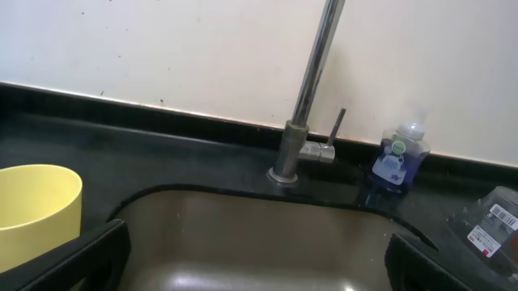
To line the gripper up with the faucet near (312,89), it needs to move 69 mm to the right.
Projected onto the approach axis, the distance from the fingertips to the faucet near (312,89) comes to 288 mm.
To line the gripper up with the soap bottle near (398,158), it needs to move 225 mm to the right.
The along-axis distance from the fingertips to the soap bottle near (398,158) works out to 305 mm.
